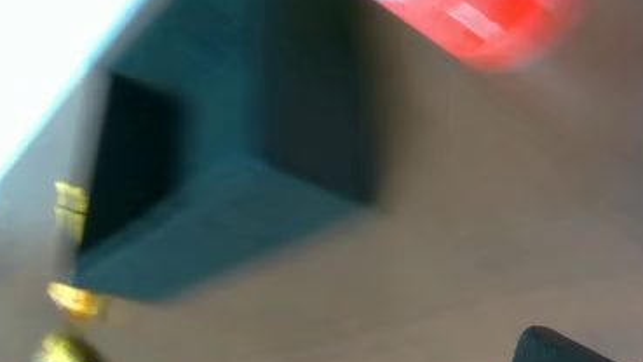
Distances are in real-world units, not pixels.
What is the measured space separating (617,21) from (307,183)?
5.18 inches

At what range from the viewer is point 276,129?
9.50 inches

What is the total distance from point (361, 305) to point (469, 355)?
58 millimetres

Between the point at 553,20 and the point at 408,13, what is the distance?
2.28 inches

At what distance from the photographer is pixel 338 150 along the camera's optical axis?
0.883ft

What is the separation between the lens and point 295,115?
0.26 meters

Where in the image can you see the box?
[222,169]

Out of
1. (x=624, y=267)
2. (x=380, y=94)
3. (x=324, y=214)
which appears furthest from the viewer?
(x=380, y=94)

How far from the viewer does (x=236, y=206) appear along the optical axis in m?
0.26

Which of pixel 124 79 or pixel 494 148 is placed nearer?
pixel 494 148

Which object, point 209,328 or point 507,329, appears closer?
point 507,329

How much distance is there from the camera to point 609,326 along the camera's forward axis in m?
0.20

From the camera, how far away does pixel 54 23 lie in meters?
0.74

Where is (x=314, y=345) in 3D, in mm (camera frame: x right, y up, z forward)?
(-4, -81, 282)

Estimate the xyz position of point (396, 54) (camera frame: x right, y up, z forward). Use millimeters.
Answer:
(38, 67, 306)

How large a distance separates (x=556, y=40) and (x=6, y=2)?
0.73 m

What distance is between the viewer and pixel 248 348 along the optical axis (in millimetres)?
315

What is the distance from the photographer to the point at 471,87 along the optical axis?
26.5 cm
